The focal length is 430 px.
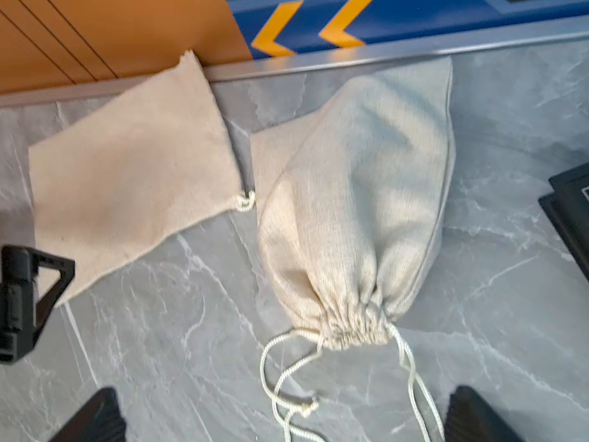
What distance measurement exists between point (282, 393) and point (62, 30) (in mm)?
464

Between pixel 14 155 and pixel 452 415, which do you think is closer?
pixel 452 415

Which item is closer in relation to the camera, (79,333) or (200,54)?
(79,333)

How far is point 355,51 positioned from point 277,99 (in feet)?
0.337

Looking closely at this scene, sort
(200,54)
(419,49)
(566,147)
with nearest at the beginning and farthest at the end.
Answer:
1. (566,147)
2. (419,49)
3. (200,54)

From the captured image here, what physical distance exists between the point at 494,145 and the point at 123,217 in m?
0.369

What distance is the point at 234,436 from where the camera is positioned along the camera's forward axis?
352 mm

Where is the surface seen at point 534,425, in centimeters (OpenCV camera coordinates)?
(15.8, 12.3, 30.5)

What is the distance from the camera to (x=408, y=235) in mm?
300

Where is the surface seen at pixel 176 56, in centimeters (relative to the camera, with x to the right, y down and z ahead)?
(-15.2, -19.7, 52.3)

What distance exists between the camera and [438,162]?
1.054 ft

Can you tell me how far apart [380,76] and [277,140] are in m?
0.125

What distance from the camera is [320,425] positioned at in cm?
33.9

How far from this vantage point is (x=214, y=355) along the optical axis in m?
0.379

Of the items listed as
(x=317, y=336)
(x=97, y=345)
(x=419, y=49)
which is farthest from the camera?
(x=419, y=49)

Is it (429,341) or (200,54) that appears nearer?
(429,341)

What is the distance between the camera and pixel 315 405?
0.337m

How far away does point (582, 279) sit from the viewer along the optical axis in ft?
1.068

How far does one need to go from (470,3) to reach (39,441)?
1.828ft

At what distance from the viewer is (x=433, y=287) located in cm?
35.1

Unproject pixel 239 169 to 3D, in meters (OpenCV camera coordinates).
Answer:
(-0.056, -0.050, 0.425)

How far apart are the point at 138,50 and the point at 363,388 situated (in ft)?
1.444

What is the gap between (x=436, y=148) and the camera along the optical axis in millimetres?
326
